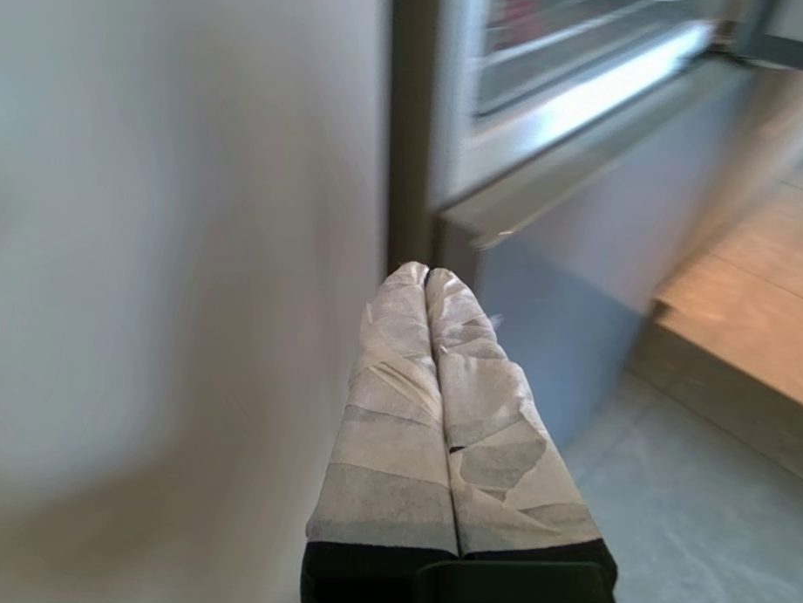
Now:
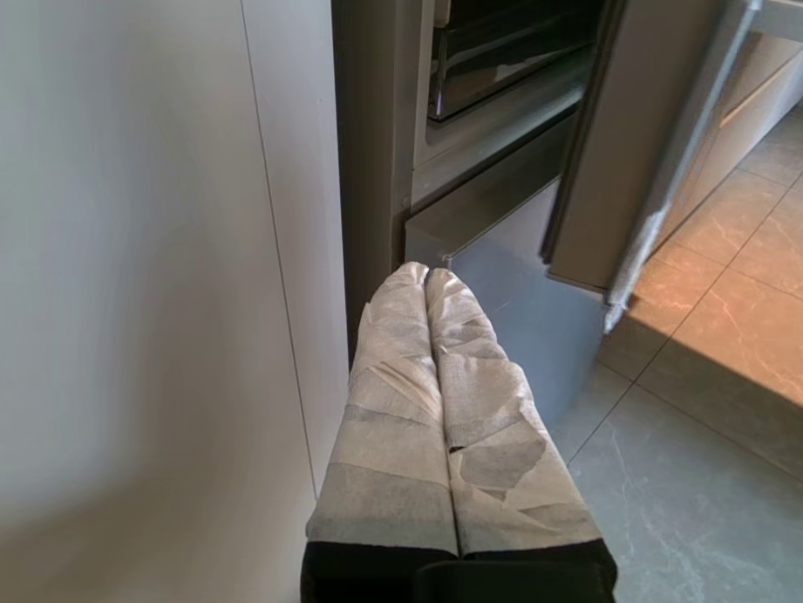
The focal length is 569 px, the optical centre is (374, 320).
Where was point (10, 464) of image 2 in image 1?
[71, 418]
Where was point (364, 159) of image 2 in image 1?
[405, 152]
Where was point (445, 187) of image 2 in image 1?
[482, 182]
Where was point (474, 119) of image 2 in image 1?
[513, 117]
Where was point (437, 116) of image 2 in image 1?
[477, 111]
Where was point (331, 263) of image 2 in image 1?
[370, 250]
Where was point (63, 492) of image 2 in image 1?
[114, 450]
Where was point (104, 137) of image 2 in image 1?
[173, 118]
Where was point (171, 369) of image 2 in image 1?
[217, 341]
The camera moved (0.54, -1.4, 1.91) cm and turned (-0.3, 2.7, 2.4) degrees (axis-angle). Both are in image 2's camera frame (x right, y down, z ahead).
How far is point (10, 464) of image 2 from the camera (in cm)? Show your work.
Match in image 1: (71, 418)
Lens distortion: small
With the camera's turn undone = (71, 418) rotated by (0.3, -2.7, -2.4) degrees = (40, 431)
Parallax in y = 431 - 464 = -33 px
Pixels from centre = 431 - 320 = 111 px
Depth = (focal length * move down - pixels from centre * move ahead) / parallax = (569 * (-1.4) - 111 * 1.91) / (-33) = (-796.6 - 212.01) / (-33) = -1008.61 / (-33) = 30.6 cm
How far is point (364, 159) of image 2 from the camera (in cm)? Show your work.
Match in image 1: (405, 152)
Lens distortion: small
With the camera's turn undone = (405, 152) rotated by (0.3, -2.7, -2.4) degrees = (371, 148)
Parallax in y = 148 - 159 = -11 px
Pixels from centre = 148 - 320 = -172 px
Depth = (focal length * move down - pixels from centre * move ahead) / parallax = (569 * (-1.4) - (-172) * 1.91) / (-11) = (-796.6 - (-328.52)) / (-11) = -468.08 / (-11) = 42.6 cm
